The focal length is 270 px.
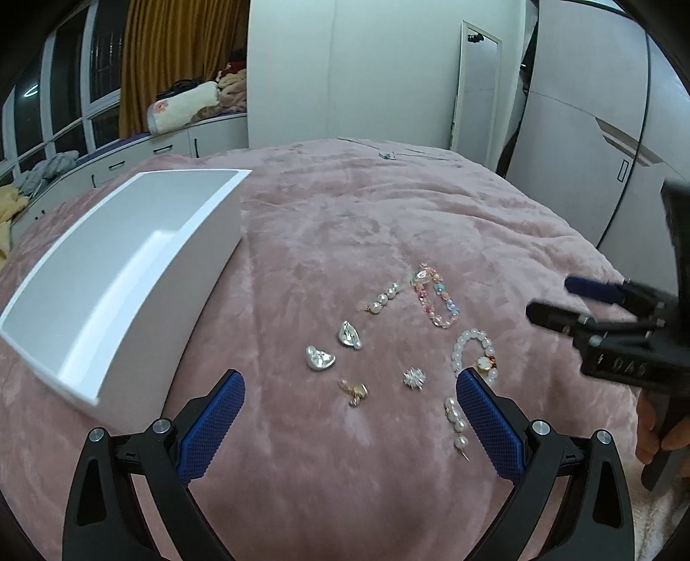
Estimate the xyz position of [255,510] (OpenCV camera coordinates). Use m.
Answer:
(-0.065, 0.148, 0.132)

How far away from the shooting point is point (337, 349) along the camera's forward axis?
9.47 inches

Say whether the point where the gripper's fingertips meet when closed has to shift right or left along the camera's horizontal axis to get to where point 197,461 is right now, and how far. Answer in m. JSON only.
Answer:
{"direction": "left", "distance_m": 0.046}

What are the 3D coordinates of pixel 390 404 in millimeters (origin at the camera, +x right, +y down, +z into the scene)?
(36, 89, 210)

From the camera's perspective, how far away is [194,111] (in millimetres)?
1010

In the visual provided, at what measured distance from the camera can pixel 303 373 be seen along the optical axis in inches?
8.58

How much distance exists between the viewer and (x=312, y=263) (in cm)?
31.5

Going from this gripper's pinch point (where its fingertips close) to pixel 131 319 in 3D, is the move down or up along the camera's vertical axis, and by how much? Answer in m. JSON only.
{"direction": "up", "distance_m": 0.023}

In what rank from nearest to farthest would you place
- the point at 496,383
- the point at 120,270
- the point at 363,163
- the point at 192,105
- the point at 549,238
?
the point at 496,383
the point at 120,270
the point at 549,238
the point at 363,163
the point at 192,105

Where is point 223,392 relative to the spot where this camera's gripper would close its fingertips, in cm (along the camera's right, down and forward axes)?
(-4.6, 0.1, -4.3)

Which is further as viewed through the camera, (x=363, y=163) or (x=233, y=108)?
(x=233, y=108)

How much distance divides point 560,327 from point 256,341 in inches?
9.52

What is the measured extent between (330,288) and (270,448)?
0.575 feet

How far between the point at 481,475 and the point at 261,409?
19.5cm

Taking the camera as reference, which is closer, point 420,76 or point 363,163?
point 363,163

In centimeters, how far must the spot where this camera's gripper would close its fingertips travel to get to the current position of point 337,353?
10.8

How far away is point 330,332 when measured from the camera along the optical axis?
0.251 m

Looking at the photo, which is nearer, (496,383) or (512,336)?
(496,383)

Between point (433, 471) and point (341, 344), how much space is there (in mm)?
141

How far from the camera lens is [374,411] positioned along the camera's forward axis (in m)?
0.204

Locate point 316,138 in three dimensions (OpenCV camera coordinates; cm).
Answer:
(-16.0, -80.7, 115.8)

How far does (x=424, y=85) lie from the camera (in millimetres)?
1101

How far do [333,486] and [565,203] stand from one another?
74.04 inches

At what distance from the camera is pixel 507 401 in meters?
0.078

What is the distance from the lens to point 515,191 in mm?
565

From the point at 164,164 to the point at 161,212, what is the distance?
1.090ft

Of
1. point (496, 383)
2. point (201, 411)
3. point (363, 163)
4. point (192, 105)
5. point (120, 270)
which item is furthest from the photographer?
point (192, 105)
